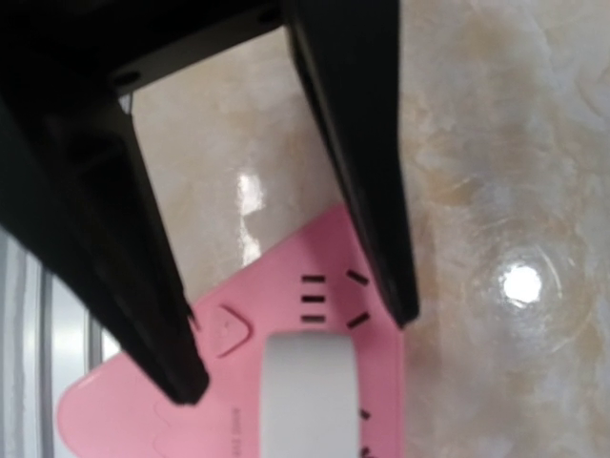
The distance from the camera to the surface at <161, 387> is 8.7cm.
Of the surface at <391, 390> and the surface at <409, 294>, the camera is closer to the surface at <409, 294>.
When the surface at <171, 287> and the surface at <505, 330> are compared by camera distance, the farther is the surface at <505, 330>.
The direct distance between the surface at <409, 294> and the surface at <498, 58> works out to 14.9cm.
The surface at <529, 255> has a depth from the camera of 17.1cm.
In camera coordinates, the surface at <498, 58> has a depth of 19.0cm.
